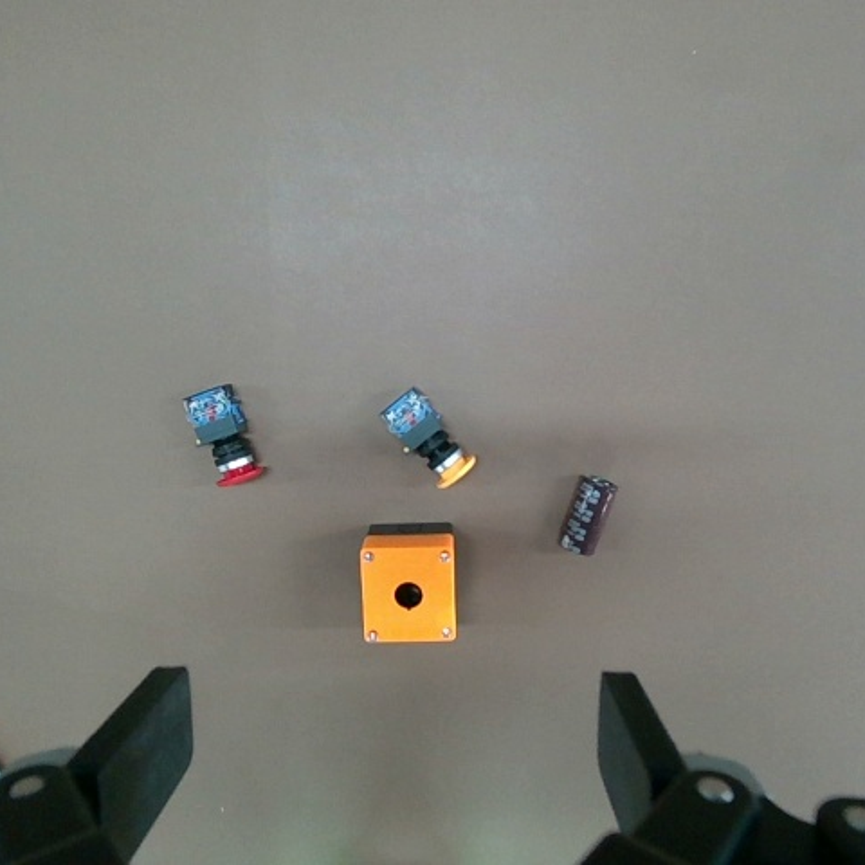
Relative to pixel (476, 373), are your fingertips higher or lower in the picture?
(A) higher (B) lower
B
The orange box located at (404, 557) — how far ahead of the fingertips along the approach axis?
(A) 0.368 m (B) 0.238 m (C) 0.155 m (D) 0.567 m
A
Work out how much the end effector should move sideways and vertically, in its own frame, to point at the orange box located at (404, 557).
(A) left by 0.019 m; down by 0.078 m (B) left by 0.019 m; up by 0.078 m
A
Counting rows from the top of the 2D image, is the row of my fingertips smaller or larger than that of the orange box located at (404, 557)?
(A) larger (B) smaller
A
